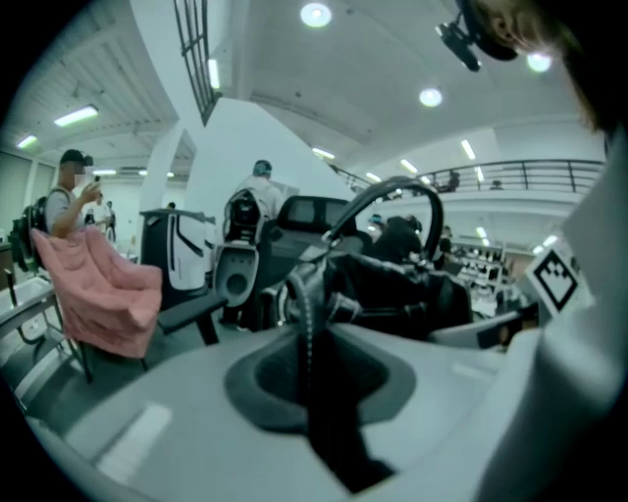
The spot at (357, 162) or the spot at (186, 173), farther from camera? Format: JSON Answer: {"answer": "spot at (357, 162)"}
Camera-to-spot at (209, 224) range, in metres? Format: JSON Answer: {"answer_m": 1.74}
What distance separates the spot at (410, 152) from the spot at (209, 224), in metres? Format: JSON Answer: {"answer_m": 5.88}
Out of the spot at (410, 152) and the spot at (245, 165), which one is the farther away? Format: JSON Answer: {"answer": "spot at (410, 152)"}
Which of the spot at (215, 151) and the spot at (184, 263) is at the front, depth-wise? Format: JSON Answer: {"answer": "spot at (184, 263)"}
